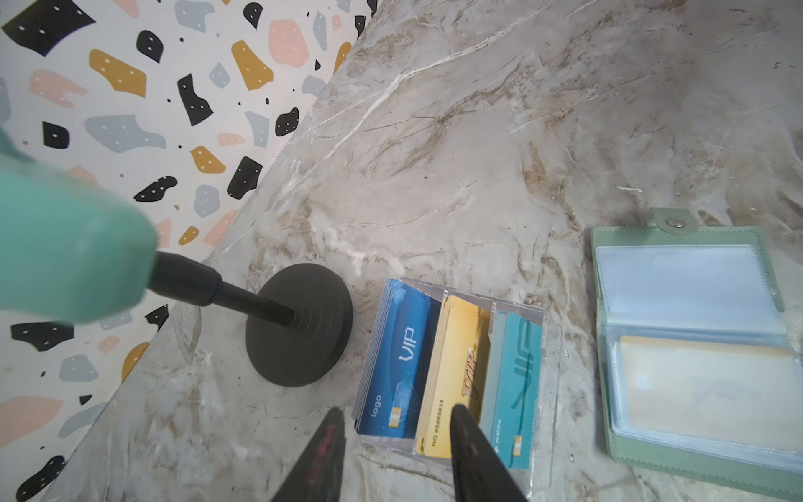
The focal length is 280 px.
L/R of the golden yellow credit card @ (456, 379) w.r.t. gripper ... Right.
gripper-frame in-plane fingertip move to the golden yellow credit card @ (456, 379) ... 0.040 m right, 0.056 m down.
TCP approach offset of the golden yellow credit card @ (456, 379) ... 0.070 m.
